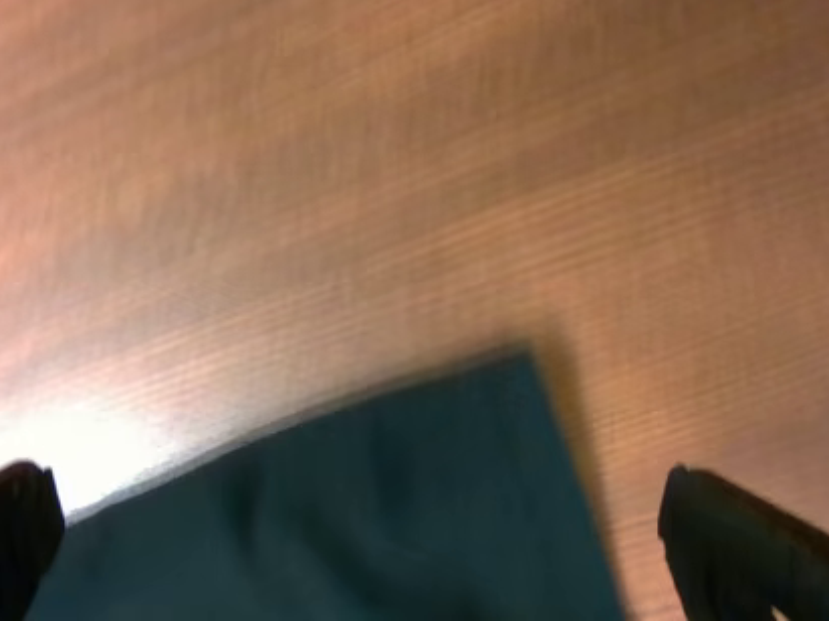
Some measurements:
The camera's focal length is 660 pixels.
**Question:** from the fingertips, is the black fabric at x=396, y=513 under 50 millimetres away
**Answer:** No

